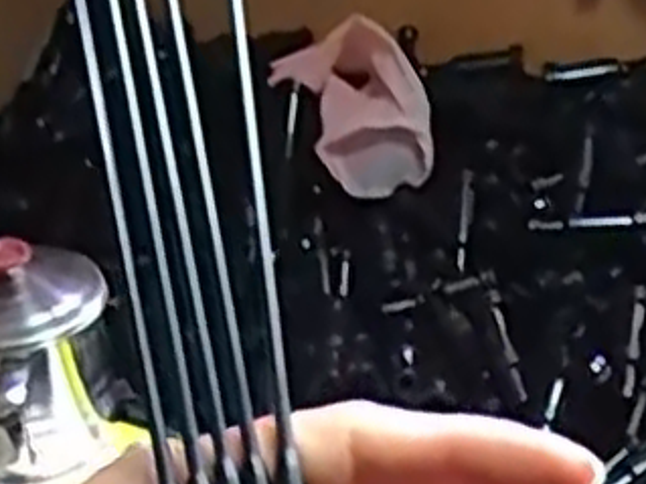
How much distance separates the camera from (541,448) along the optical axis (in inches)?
8.52

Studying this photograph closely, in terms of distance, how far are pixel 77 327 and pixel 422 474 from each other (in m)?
0.385

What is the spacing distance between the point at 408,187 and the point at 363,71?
0.345 feet

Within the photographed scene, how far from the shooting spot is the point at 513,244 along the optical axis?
739 millimetres

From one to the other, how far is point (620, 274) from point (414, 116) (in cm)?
17.0

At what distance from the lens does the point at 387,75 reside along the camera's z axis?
2.663 ft

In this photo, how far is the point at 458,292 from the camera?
72.5 cm

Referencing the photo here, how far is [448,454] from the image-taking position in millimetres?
220

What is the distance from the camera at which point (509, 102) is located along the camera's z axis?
2.656 ft

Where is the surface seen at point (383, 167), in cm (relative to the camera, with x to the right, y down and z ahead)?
(3.8, -4.7, 80.9)

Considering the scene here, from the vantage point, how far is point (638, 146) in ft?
2.483

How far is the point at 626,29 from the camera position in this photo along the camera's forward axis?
789 mm

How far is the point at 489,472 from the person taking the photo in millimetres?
219

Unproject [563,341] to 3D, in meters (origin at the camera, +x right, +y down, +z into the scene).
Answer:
(0.126, 0.052, 0.672)

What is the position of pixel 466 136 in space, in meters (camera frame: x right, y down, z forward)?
(0.090, -0.065, 0.806)

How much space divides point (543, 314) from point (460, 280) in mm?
61
